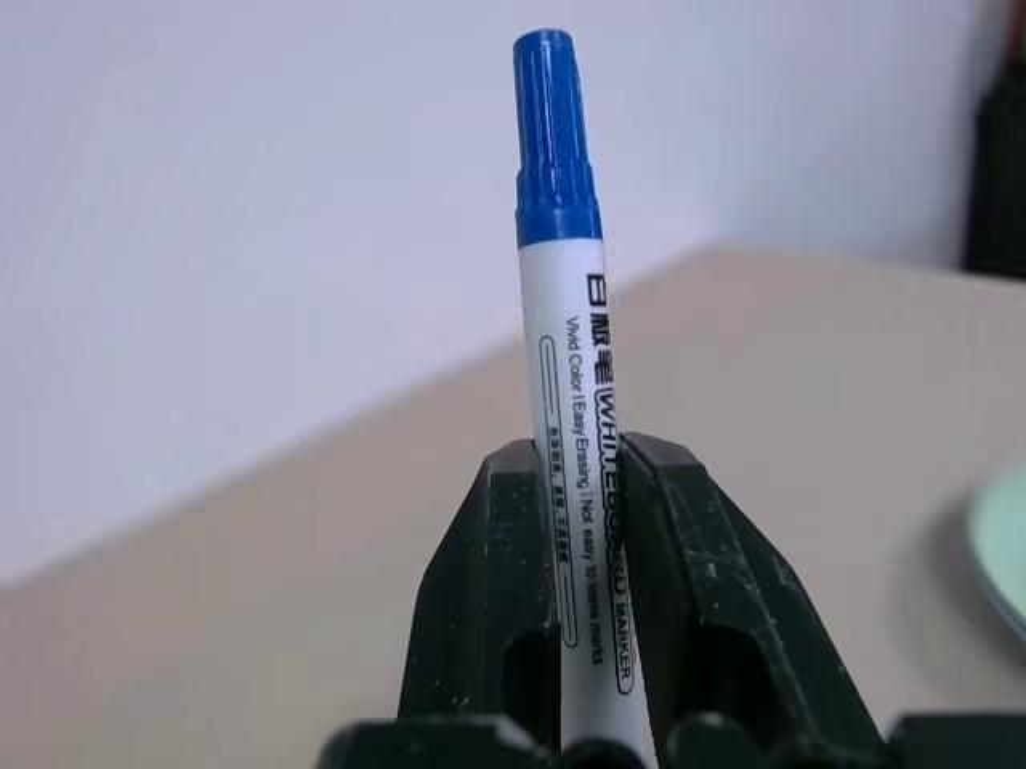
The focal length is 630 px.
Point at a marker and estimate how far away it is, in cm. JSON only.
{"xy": [565, 289], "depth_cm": 9.2}
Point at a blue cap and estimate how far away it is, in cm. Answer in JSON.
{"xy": [557, 204], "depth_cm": 9.2}
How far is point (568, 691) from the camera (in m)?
0.092
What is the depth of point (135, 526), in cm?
45.6
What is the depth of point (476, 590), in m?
0.064
